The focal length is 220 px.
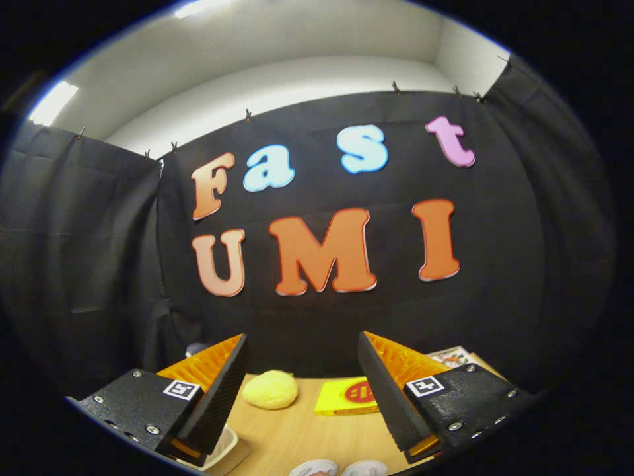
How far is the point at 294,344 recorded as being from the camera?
707mm

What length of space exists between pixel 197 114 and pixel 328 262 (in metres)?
1.321

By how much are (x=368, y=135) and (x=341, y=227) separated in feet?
1.459

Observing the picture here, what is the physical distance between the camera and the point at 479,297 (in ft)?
1.978

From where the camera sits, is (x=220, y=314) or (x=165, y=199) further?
(x=165, y=199)

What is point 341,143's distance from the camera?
0.776m

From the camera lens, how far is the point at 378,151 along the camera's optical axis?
74.3cm

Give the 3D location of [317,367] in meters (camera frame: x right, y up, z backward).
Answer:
(0.012, -0.551, -0.671)

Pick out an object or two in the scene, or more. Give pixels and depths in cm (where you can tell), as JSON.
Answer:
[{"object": "wooden table", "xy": [296, 433]}, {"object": "flat yellow packet", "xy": [345, 396], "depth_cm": 43.4}]

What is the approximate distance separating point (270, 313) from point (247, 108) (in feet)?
3.837

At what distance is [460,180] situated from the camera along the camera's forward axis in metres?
0.671

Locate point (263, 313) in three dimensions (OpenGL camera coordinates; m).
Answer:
(-0.198, -0.326, -0.752)

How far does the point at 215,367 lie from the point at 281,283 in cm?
68.0

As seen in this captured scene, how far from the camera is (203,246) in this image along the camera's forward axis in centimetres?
84.7

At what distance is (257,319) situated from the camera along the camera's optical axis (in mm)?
754

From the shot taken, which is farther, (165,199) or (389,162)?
(165,199)

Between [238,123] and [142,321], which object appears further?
[238,123]

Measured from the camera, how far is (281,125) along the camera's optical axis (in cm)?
85.0
